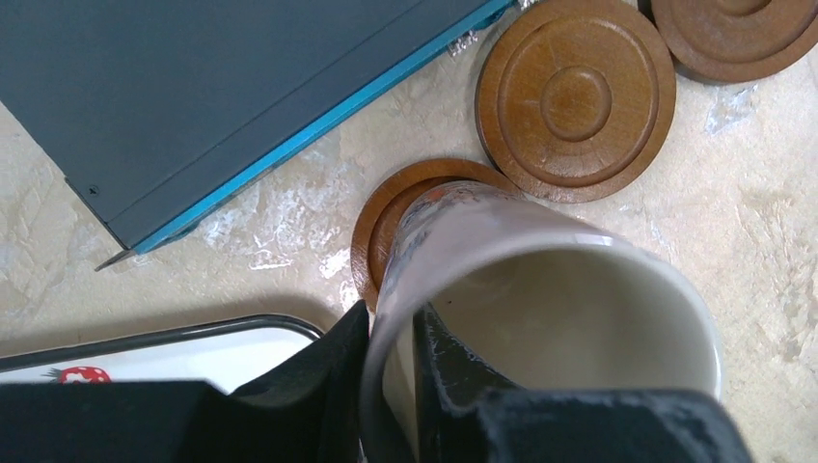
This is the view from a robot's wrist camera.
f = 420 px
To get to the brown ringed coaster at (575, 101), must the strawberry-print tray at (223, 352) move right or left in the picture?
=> right
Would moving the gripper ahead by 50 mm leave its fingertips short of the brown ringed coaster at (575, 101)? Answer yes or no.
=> yes
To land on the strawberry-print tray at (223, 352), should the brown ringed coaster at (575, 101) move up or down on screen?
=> down
